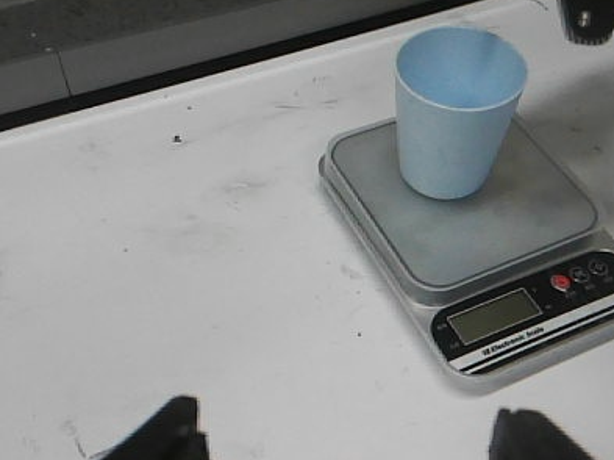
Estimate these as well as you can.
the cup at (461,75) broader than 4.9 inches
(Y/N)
N

